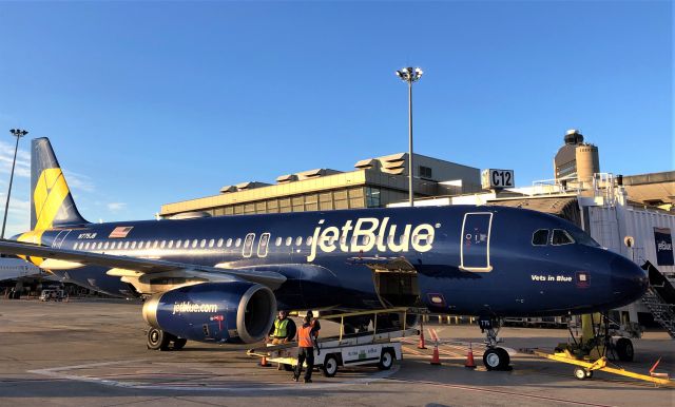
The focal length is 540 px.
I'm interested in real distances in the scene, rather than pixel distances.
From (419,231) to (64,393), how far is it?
9.33 m

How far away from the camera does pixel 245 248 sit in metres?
18.1

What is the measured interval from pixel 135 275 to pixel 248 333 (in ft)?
16.9

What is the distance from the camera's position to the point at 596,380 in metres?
12.9

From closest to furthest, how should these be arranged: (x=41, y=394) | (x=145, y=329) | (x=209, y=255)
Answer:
1. (x=41, y=394)
2. (x=209, y=255)
3. (x=145, y=329)

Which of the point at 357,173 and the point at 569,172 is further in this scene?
the point at 569,172

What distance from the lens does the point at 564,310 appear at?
43.1 ft

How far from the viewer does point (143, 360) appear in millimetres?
15836

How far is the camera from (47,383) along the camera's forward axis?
38.6 ft

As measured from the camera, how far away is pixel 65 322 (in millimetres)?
30250

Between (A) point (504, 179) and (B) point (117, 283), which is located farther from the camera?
(A) point (504, 179)

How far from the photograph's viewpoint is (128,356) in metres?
16.6

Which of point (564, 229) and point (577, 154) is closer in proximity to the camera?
point (564, 229)

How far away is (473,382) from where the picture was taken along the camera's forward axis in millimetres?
12391

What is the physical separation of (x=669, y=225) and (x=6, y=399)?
103 feet

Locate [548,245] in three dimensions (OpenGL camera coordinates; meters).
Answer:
(5.27, -1.04, -13.51)

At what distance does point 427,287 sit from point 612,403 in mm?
5417

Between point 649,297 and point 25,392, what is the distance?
17950 millimetres

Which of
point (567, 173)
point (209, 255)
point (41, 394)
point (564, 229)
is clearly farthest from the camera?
point (567, 173)

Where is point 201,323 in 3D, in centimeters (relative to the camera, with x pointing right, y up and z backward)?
(-343, -303, -1373)

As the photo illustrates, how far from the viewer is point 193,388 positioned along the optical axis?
1130cm

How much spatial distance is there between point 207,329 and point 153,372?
1.64 metres

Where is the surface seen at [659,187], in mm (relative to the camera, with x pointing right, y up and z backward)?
(29309, 1487, -49344)
